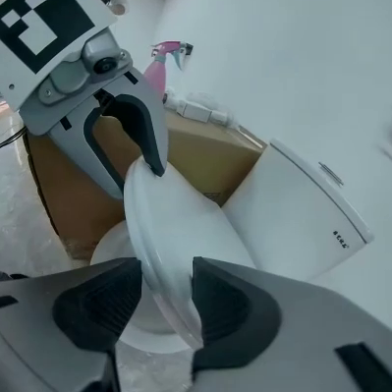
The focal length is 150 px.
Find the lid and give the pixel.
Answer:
(170, 230)

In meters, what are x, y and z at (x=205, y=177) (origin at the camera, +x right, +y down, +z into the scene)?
(0.032, -0.058, 0.467)

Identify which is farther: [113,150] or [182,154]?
[182,154]

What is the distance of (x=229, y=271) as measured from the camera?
0.08m

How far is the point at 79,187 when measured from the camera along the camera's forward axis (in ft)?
0.95

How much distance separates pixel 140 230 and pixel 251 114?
2.759 feet

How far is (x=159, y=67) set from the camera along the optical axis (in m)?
0.31

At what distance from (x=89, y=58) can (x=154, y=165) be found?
0.11 meters

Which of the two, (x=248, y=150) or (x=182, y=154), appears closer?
(x=182, y=154)

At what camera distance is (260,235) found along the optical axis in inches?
17.30

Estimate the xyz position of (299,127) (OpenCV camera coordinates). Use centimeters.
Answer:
(44.5, -27.6, 54.5)

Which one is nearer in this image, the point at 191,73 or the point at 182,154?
the point at 182,154

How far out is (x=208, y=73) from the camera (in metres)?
0.96

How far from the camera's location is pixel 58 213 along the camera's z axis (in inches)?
12.30

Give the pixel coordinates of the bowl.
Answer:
(113,244)

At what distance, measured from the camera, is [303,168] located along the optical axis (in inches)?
13.50

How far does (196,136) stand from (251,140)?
391mm

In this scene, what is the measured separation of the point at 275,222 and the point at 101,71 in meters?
0.47

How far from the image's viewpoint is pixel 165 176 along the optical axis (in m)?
0.15
